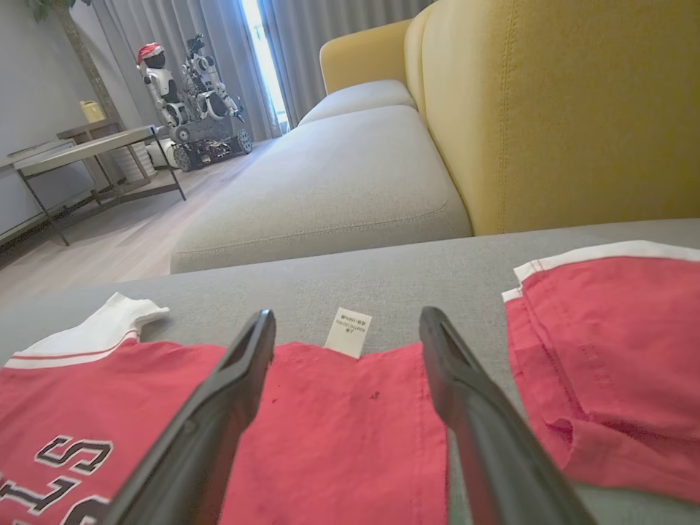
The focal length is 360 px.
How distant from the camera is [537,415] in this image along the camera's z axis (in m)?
0.189

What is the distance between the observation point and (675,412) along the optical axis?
155 mm

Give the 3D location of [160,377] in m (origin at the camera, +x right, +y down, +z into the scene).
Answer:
(-0.150, 0.091, 0.273)

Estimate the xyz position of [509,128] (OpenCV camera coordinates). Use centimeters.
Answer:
(20.1, -16.8, 46.9)

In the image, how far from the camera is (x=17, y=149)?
93.66 inches

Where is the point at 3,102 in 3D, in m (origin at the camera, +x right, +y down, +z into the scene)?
(-2.317, -1.078, 2.337)

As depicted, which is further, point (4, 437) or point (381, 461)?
point (4, 437)

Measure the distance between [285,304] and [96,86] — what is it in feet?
12.138

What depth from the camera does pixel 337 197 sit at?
652mm

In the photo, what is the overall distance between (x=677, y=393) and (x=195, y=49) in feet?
12.484

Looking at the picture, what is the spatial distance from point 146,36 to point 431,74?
3.521 metres

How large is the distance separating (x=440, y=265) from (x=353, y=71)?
2.635m

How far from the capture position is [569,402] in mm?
186

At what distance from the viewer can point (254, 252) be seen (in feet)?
2.042

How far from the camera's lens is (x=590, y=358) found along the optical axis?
0.601 ft

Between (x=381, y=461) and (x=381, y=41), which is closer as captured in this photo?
(x=381, y=461)

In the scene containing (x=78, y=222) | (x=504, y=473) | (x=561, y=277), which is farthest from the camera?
(x=78, y=222)

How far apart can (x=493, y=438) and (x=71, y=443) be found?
29.7 cm

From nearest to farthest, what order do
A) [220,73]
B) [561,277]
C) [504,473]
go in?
[504,473] → [561,277] → [220,73]

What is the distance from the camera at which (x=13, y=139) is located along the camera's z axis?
7.761 ft

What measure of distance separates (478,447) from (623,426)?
151 millimetres

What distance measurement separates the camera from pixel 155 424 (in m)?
0.232

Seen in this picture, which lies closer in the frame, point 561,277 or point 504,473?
point 504,473
